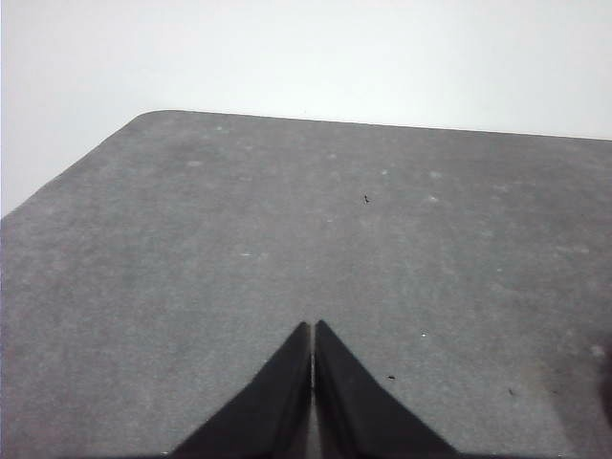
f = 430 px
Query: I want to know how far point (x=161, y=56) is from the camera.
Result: Roughly 26 inches.
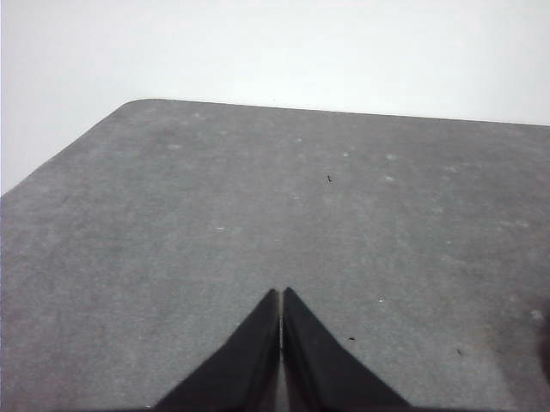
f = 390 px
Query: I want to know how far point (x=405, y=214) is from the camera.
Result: Roughly 16 inches.
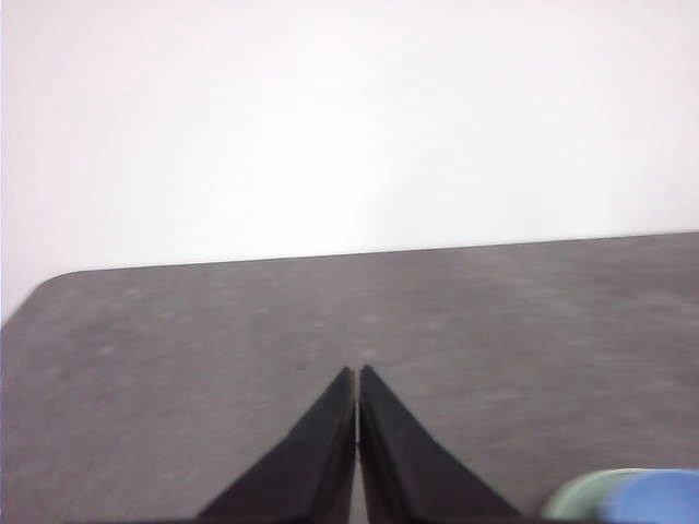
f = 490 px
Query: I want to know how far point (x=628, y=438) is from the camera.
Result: Roughly 17 inches.
